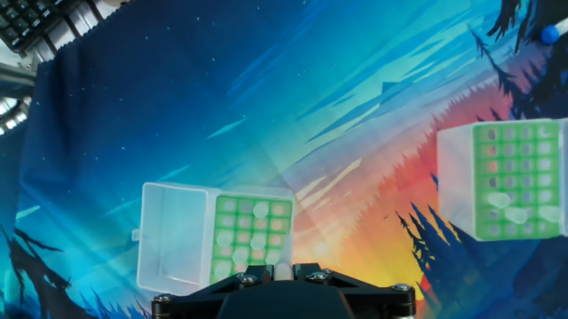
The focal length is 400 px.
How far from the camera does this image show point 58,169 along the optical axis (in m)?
0.56

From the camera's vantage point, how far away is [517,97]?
550 millimetres

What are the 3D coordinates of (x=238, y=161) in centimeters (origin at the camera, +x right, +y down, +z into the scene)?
(-7.0, -0.5, 56.9)

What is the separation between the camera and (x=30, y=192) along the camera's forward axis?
1.797 feet

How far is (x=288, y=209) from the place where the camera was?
1.434 feet

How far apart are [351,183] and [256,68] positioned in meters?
0.21

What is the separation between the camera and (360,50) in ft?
1.82

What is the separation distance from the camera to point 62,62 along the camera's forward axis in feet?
1.84

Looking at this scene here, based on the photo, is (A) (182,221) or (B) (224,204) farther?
(A) (182,221)

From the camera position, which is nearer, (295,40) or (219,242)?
(219,242)

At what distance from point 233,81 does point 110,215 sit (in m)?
0.26

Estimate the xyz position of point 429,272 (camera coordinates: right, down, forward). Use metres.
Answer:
(0.200, 0.152, 0.569)

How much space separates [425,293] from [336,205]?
178mm

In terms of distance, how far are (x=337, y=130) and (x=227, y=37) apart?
0.20m

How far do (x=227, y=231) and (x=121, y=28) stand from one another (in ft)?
1.11

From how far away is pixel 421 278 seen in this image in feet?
1.87

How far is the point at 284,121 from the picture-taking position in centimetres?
56.3

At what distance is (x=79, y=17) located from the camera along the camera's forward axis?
0.56 m

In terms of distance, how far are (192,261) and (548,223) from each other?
1.424ft

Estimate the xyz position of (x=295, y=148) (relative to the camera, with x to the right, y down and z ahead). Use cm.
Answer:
(1.2, -2.4, 56.5)

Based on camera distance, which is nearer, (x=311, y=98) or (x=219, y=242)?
(x=219, y=242)
